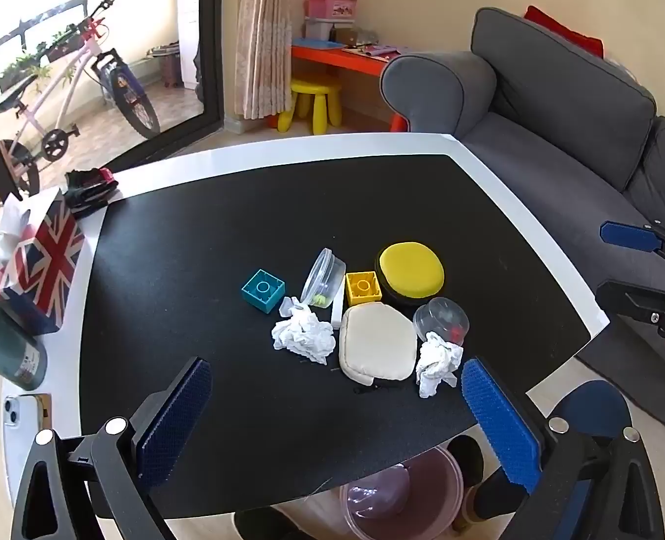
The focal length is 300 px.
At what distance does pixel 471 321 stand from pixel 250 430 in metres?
0.258

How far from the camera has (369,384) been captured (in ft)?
0.829

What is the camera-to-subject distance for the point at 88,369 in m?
0.228

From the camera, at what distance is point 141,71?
1.685 meters

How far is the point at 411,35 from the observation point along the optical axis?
3.781 feet

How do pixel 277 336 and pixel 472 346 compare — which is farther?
pixel 472 346

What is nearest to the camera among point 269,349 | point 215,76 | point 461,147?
point 269,349

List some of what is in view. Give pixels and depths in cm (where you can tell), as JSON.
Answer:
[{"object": "yellow sponge", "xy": [411, 271], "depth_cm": 30.5}, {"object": "pink transparent bin", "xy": [403, 495]}]

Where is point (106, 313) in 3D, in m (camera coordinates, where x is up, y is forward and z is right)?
(-0.048, 0.272, -0.259)

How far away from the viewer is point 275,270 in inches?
13.14

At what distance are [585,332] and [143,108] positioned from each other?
1.972 meters

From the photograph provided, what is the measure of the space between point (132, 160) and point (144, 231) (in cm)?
109.2

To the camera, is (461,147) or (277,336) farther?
(461,147)

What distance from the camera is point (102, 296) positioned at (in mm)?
285

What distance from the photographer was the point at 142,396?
22.6 cm

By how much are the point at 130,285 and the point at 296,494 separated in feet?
0.937

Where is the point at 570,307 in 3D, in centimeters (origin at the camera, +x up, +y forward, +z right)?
(-5.3, 34.3, 35.1)

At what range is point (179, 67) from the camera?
5.555 feet
